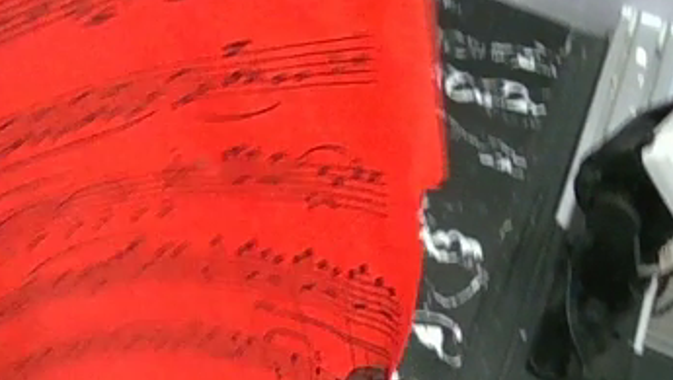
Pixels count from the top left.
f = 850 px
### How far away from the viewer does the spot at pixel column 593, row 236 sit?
~54.1 centimetres

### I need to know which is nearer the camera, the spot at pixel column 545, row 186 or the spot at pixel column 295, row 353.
The spot at pixel column 295, row 353

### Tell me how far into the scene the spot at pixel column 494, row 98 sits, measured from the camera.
~71.6 centimetres

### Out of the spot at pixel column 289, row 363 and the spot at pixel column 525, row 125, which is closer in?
The spot at pixel column 289, row 363

